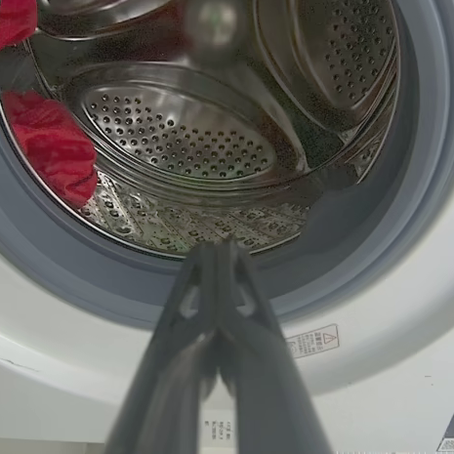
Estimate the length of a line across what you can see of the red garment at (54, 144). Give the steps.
Real size ~ 12.6 cm
Opposite edges: (16, 93), (91, 194)
Size in pixels = sqrt((91 - 16)**2 + (194 - 93)**2) = 126 px
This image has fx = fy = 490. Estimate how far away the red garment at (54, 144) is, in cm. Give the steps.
Distance = focal length * real size / size in pixels = 490 * 12.6 / 126 = 49.0 cm
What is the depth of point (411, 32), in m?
0.270
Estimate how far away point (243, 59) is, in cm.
65.7
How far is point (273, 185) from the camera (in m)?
0.760
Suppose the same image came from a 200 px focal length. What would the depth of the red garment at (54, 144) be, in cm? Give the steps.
Distance = focal length * real size / size in pixels = 200 * 12.6 / 126 = 20.0 cm
